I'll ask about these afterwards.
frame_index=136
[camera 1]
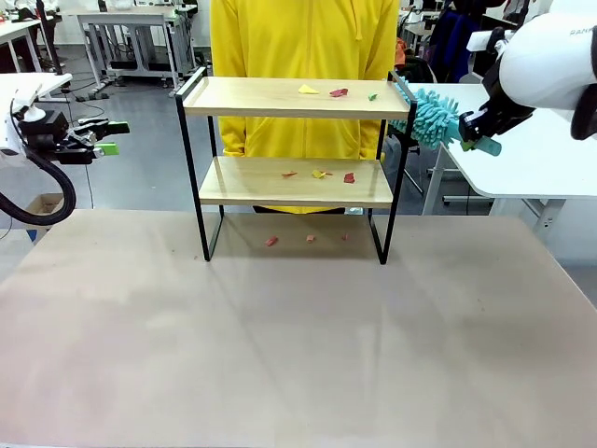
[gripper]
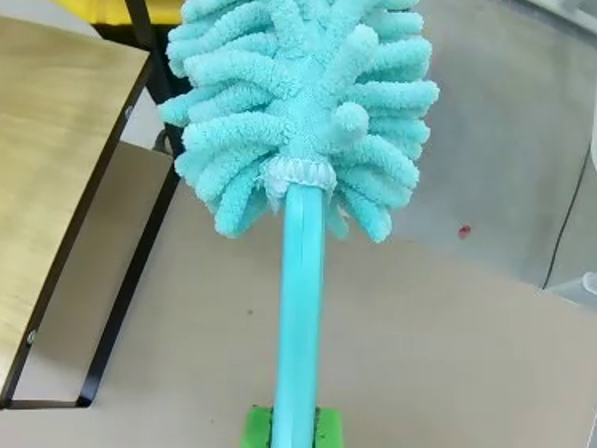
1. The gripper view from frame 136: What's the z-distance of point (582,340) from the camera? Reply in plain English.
410 millimetres.
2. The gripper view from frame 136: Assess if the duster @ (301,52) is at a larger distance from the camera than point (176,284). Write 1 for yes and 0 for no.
0
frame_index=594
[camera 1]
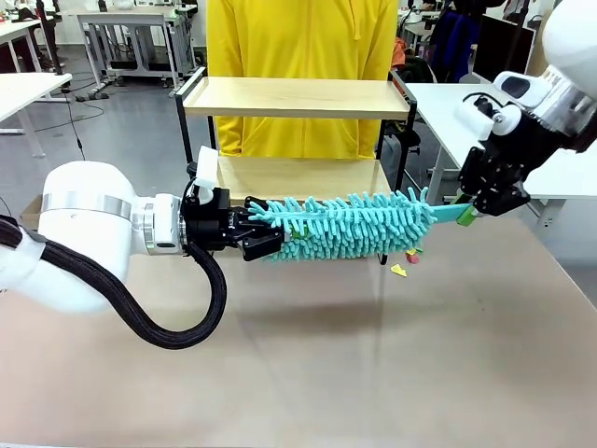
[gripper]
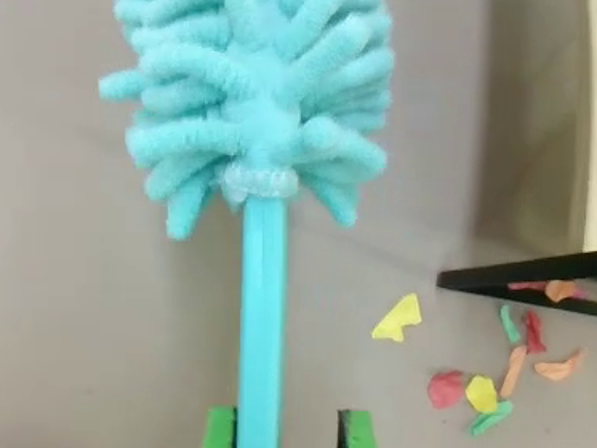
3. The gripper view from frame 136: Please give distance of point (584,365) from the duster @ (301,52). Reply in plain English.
I'd say 376 millimetres.
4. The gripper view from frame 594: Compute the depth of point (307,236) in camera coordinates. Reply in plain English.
Close to 366 millimetres.
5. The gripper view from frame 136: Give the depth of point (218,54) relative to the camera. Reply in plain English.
Approximately 136 millimetres.
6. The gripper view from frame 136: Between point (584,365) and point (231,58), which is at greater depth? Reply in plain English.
Point (584,365), it's more distant.
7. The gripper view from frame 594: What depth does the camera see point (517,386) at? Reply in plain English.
Roughly 356 millimetres.
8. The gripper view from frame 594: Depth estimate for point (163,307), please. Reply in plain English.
Roughly 359 millimetres from the viewpoint.
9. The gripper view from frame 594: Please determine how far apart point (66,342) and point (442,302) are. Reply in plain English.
roughly 245 millimetres
